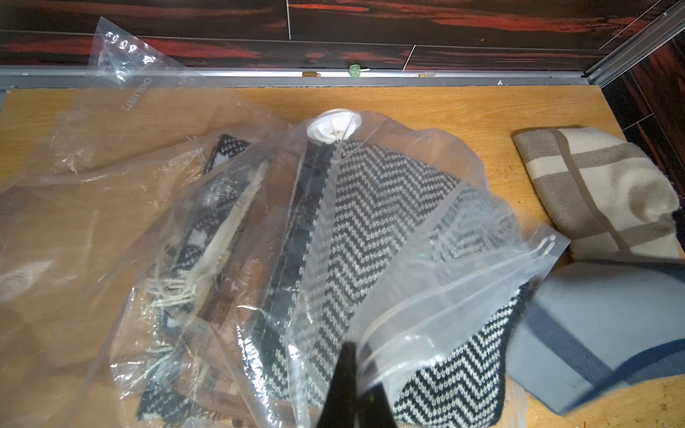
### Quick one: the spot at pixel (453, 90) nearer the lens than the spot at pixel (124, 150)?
No

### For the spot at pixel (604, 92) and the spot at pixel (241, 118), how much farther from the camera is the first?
That's about 20.0 centimetres.

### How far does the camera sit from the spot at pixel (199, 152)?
That's 35.4 centimetres.

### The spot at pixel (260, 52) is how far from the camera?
About 39.0 centimetres.

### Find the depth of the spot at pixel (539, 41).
47.3 centimetres, roughly.

